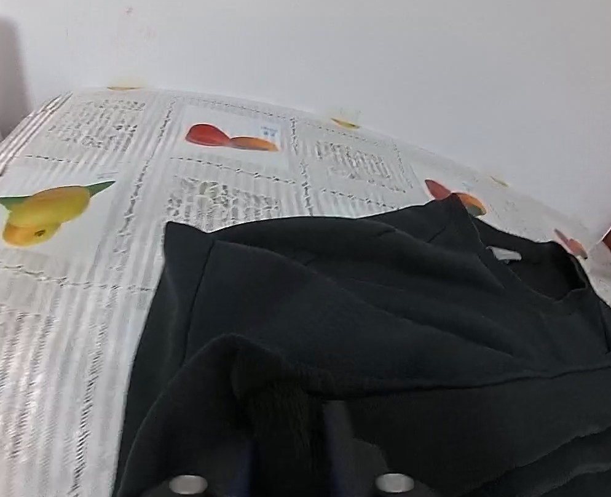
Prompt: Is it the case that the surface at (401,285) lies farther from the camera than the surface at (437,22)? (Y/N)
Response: N

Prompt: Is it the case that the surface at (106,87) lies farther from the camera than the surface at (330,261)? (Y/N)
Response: Y

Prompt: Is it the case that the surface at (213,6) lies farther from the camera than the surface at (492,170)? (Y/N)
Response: N

